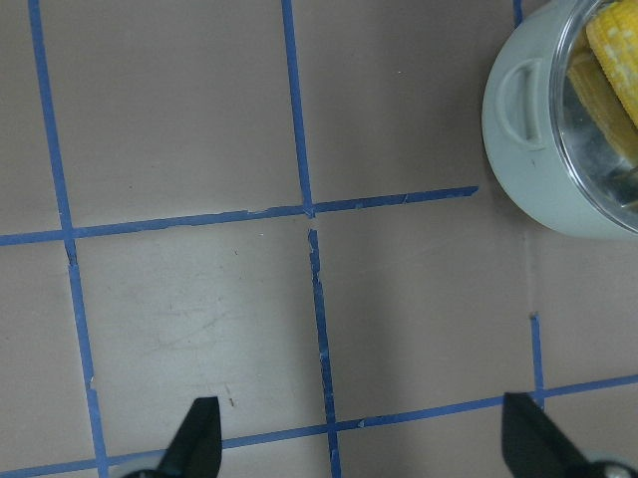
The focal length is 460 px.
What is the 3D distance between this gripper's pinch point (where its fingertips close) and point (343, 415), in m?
0.37

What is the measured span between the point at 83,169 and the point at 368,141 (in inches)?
11.31

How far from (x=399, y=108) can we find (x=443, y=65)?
6.5 cm

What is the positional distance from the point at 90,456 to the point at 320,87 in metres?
0.45

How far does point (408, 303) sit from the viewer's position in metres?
0.50

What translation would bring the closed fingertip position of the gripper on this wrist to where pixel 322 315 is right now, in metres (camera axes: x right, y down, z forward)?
(-0.013, 0.024, 0.331)

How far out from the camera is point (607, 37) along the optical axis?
0.41 metres

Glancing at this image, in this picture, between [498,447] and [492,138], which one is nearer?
[492,138]

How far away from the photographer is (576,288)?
1.708 ft

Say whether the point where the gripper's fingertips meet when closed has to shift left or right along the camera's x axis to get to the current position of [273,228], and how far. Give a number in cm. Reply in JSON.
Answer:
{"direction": "left", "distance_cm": 6.4}

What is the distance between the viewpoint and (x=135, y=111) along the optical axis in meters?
0.46

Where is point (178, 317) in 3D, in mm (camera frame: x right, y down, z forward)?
(-149, 82, 476)

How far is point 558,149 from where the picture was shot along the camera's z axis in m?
0.37

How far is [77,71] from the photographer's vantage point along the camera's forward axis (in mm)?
447

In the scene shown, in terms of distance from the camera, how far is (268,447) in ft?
1.63

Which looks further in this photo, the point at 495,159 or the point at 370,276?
the point at 370,276

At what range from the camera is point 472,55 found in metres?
0.49

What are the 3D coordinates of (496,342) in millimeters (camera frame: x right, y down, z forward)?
(194, 116, 515)

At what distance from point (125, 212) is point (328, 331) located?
0.793 feet

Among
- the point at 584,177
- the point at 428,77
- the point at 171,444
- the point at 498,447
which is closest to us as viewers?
the point at 171,444

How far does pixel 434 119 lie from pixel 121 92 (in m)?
0.32

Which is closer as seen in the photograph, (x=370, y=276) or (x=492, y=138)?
(x=492, y=138)

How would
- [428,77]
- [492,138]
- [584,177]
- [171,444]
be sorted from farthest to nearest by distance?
1. [428,77]
2. [492,138]
3. [584,177]
4. [171,444]

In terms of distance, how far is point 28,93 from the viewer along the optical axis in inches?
17.46

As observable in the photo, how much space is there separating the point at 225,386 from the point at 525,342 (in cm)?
33.5

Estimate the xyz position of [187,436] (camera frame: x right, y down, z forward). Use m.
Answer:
(-0.035, 0.052, 0.120)

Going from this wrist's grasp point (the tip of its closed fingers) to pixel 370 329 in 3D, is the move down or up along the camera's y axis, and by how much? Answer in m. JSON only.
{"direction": "down", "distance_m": 0.040}
